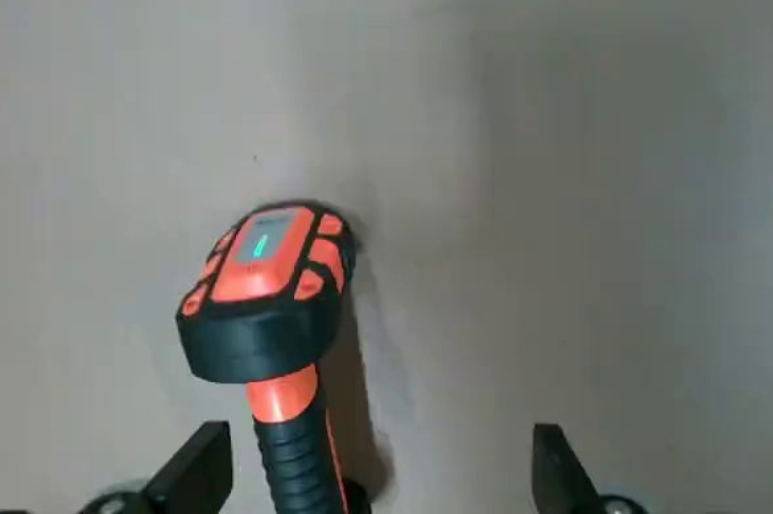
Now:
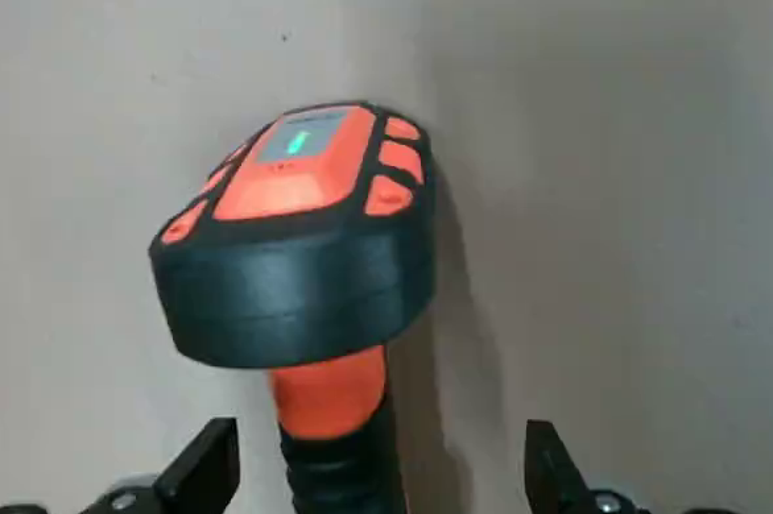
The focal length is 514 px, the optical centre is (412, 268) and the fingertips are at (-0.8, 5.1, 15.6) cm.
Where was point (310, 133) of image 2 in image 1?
[269, 237]
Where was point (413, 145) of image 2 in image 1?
[333, 239]
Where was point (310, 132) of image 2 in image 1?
[269, 236]
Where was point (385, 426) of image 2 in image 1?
[319, 410]
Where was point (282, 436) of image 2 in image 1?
[254, 421]
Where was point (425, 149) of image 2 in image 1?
[346, 233]
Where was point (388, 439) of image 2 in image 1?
[316, 421]
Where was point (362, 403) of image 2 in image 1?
[303, 397]
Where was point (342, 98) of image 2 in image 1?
[294, 197]
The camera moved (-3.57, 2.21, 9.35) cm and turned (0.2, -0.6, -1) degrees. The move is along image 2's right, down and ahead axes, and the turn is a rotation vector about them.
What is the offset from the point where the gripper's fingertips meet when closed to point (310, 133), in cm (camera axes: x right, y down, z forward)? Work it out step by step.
In image 1: (269, 237)
Lens distortion: small
Corrected for the turn = (269, 237) rotated by (-0.2, 0.6, 1) degrees = (275, 236)
Shift in y = 236 - 133 = 103 px
Pixels from centre = 236 - 268 = -32 px
Depth = (focal length * move down - pixels from centre * move ahead) / shift = (514 * 2.21 - (-32) * 9.35) / 103 = (1135.94 - (-299.2)) / 103 = 1435.14 / 103 = 13.9 cm
Right of the camera = (x - centre x) * depth / focal length = (310 - 412) * 13.9 / 514 = -2.8 cm
Down from the camera = (y - centre y) * depth / focal length = (133 - 268) * 13.9 / 514 = -3.7 cm
Offset = (right, down, depth) - fingertips = (-2.8, -3.7, 13.9) - (-0.8, 5.1, 15.6) = (-2.0, -8.8, -1.7) cm
Between the fingers? no
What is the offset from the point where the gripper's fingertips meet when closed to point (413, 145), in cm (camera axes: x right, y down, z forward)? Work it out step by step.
In image 1: (333, 239)
Lens distortion: small
Corrected for the turn = (333, 239) rotated by (-0.2, 0.6, 1) degrees = (339, 240)
Shift in y = 240 - 145 = 95 px
Pixels from centre = 240 - 268 = -28 px
Depth = (focal length * move down - pixels from centre * move ahead) / shift = (514 * 2.21 - (-28) * 9.35) / 95 = (1135.94 - (-261.8)) / 95 = 1397.74 / 95 = 14.7 cm
Right of the camera = (x - centre x) * depth / focal length = (413 - 412) * 14.7 / 514 = 0.0 cm
Down from the camera = (y - centre y) * depth / focal length = (145 - 268) * 14.7 / 514 = -3.5 cm
Offset = (right, down, depth) - fingertips = (0.0, -3.5, 14.7) - (-0.8, 5.1, 15.6) = (0.8, -8.6, -0.9) cm
Between the fingers? no
